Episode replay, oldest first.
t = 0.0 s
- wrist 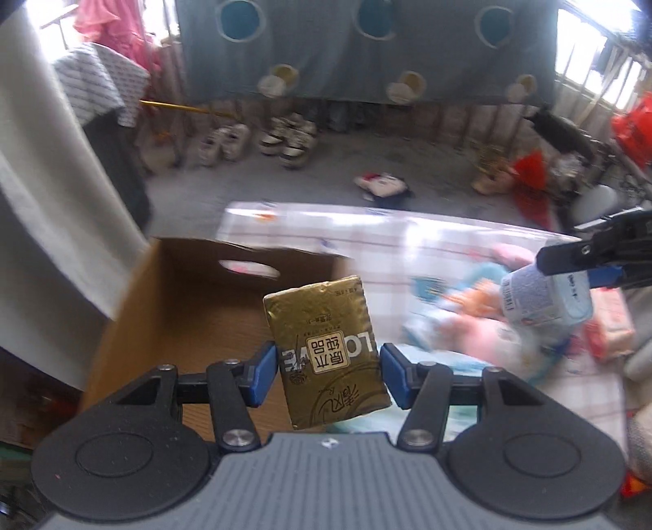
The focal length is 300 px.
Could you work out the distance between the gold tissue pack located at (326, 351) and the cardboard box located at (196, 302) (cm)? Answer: 39.1 cm.
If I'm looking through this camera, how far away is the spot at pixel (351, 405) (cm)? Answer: 13.6 cm.
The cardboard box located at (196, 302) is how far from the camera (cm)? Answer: 46.5 cm.
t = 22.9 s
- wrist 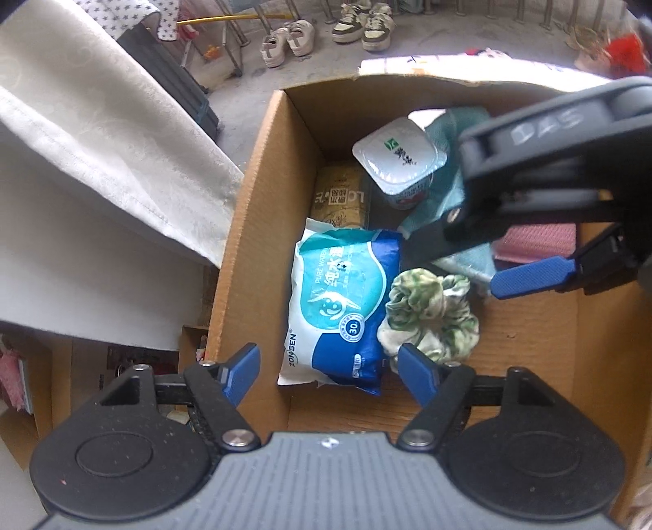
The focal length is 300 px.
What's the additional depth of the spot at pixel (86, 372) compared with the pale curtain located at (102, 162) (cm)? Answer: 21.0 cm.
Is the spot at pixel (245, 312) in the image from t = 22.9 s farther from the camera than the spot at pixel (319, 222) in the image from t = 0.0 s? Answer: No.
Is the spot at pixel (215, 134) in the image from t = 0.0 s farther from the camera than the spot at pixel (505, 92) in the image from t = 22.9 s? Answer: Yes.
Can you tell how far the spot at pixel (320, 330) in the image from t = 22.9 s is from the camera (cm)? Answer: 21.8 cm.
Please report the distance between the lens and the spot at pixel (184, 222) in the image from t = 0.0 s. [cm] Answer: 112.3 cm.
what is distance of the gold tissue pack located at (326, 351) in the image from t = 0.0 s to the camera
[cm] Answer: 13.9 cm.
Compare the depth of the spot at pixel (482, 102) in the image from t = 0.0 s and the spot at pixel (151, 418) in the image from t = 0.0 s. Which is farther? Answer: The spot at pixel (482, 102) in the image from t = 0.0 s.
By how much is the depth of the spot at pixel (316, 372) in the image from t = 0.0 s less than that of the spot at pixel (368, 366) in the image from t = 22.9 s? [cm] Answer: 7.7 cm.
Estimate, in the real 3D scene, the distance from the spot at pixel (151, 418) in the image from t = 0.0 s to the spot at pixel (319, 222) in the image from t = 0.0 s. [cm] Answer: 50.4 cm.
